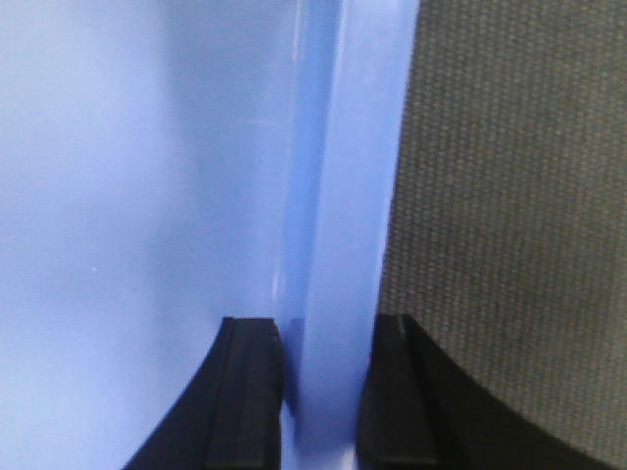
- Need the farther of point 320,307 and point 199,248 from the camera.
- point 199,248
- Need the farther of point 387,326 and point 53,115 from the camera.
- point 53,115
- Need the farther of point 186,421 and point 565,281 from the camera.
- point 565,281
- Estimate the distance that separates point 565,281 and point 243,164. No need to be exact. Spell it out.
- one hundred eight millimetres
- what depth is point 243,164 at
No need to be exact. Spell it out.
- one hundred thirty-eight millimetres
